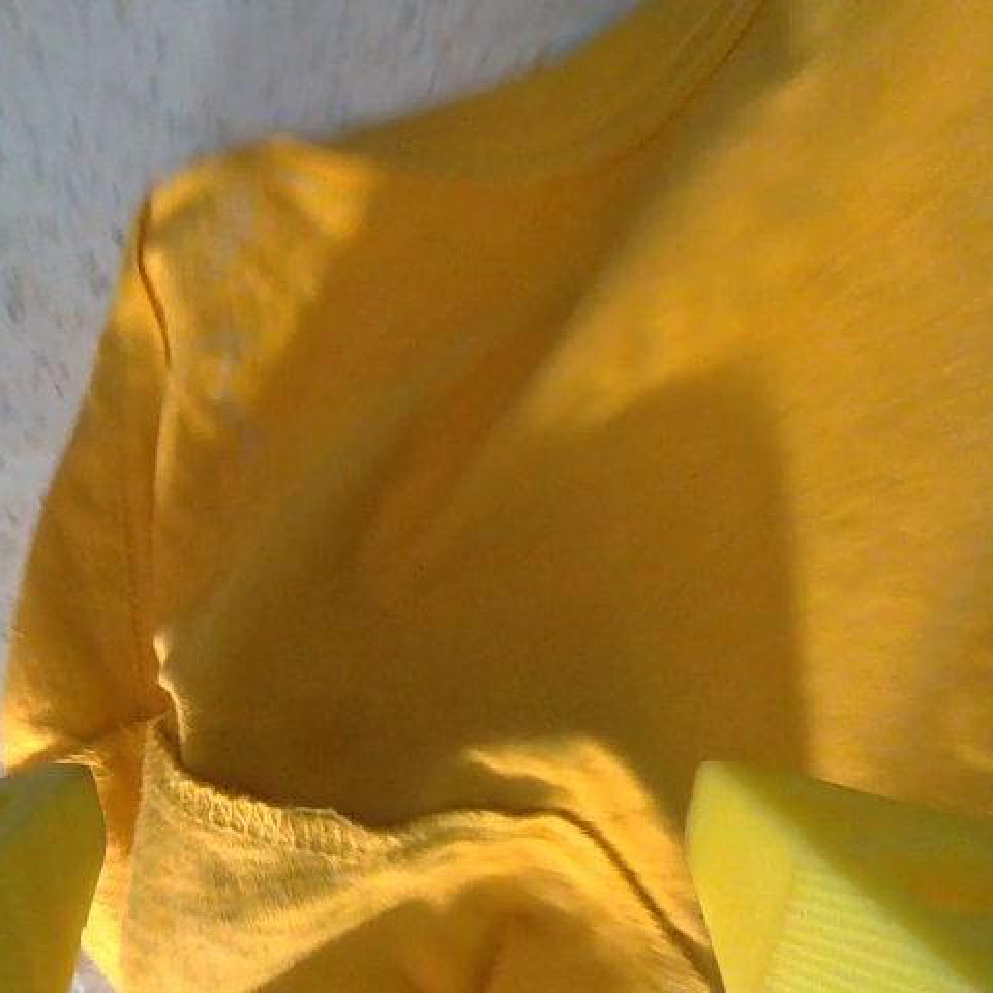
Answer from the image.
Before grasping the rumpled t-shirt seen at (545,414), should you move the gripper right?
Yes
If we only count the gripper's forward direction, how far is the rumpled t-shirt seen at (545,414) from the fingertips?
9.0 cm
